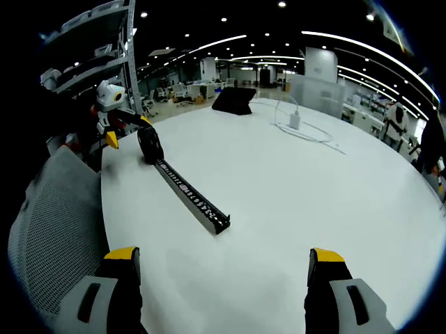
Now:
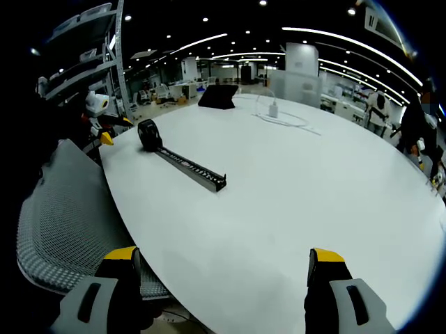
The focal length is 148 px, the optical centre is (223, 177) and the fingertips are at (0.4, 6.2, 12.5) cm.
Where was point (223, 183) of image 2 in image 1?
[225, 224]
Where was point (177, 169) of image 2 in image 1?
[174, 193]
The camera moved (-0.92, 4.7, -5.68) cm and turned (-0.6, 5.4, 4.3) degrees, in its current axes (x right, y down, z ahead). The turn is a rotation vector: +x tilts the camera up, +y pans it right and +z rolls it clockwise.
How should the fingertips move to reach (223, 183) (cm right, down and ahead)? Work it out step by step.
In image 1: (225, 224)
Lens distortion: small
Without the rotation = (225, 224) rotated by (0.6, -5.4, -4.3) degrees = (215, 223)
Disparity in y = 223 - 183 = 40 px
Pixels from centre = 223 - 177 = 46 px
Depth = (focal length · move down - pixels from centre · move ahead) / disparity = (148 · 4.7 - 46 · (-5.68)) / 40 = (695.6 - (-261.28)) / 40 = 956.88 / 40 = 23.9 cm
Right of the camera = (x - centre x) · depth / focal length = (223 - 223) · 23.9 / 148 = 0.0 cm
Down from the camera = (y - centre y) · depth / focal length = (183 - 177) · 23.9 / 148 = 1.0 cm
Offset = (right, down, depth) - fingertips = (0.0, 1.0, 23.9) - (0.4, 6.2, 12.5) = (-0.4, -5.2, 11.4) cm
Between the fingers? no
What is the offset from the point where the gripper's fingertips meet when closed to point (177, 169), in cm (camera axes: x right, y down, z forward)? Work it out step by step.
In image 1: (174, 193)
Lens distortion: small
Without the rotation = (174, 193) rotated by (0.6, -5.4, -4.3) degrees = (159, 196)
Disparity in y = 196 - 169 = 27 px
Pixels from centre = 196 - 177 = 19 px
Depth = (focal length · move down - pixels from centre · move ahead) / disparity = (148 · 4.7 - 19 · (-5.68)) / 27 = (695.6 - (-107.92)) / 27 = 803.52 / 27 = 29.8 cm
Right of the camera ≈ -9.7 cm
Down from the camera ≈ -1.7 cm
Offset = (right, down, depth) - fingertips = (-9.7, -1.7, 29.8) - (0.4, 6.2, 12.5) = (-10.1, -7.9, 17.3) cm
Between the fingers? no
